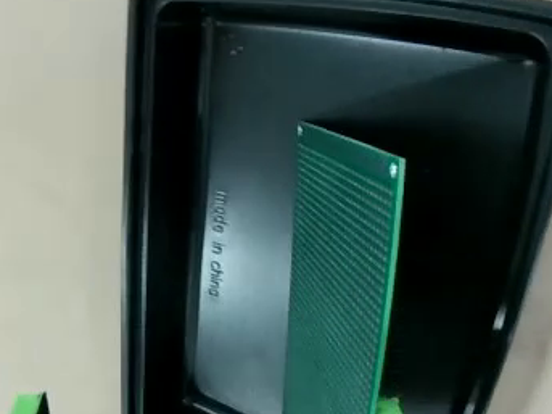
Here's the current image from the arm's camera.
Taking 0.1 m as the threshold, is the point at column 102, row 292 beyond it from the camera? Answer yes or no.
yes
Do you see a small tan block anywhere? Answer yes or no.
no
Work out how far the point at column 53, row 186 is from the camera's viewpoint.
It's about 0.263 m away.
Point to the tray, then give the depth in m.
column 168, row 218, 0.209 m
